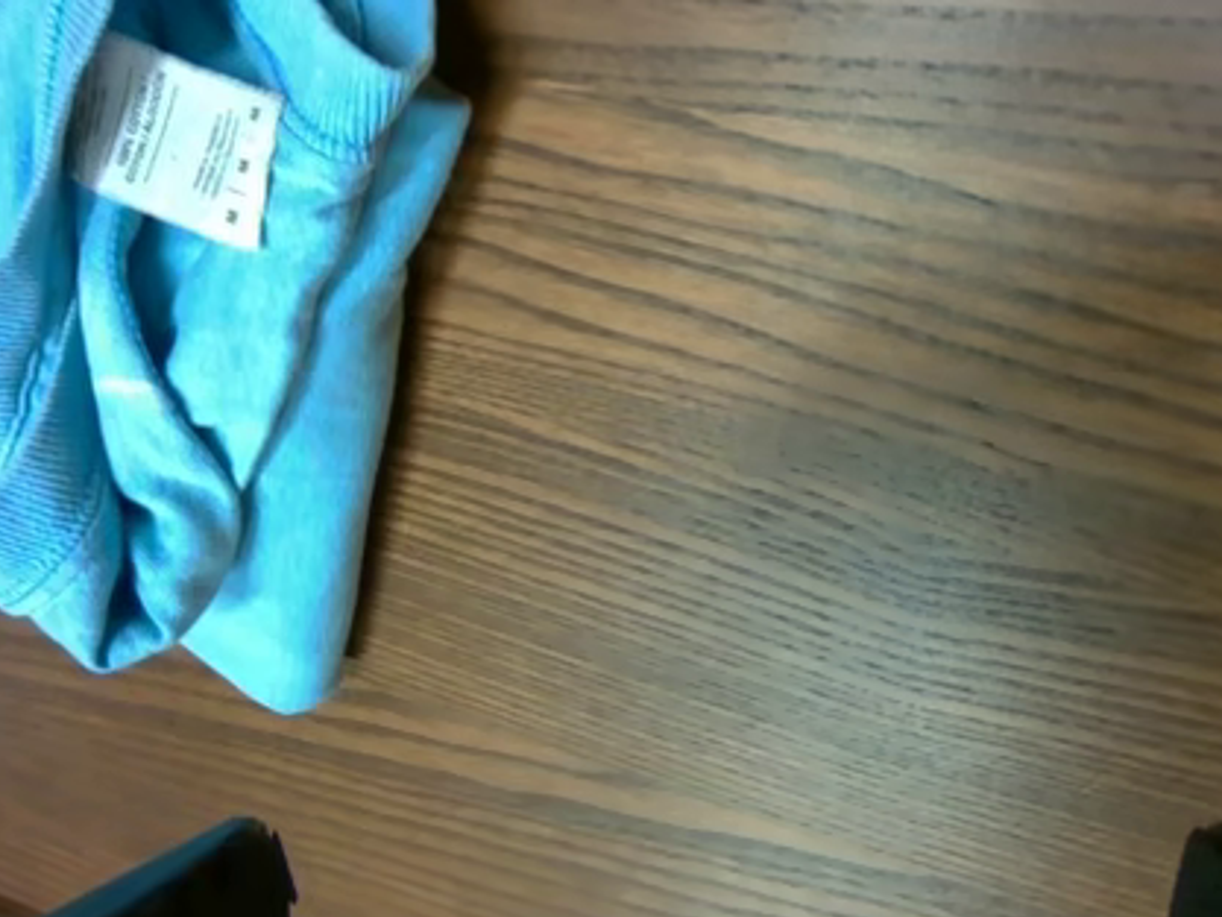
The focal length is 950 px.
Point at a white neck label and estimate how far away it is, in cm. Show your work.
Location: (186, 142)
Edge pixels: (152, 214), (206, 71)
Size in pixels = sqrt((206 - 152)^2 + (214 - 71)^2) = 153 px
True size: about 2.7 cm
Depth = focal length * true size / size in pixels = 950 * 2.7 / 153 = 16.8 cm
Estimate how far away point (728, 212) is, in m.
0.18
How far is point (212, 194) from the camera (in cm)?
16.6
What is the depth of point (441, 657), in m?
0.26
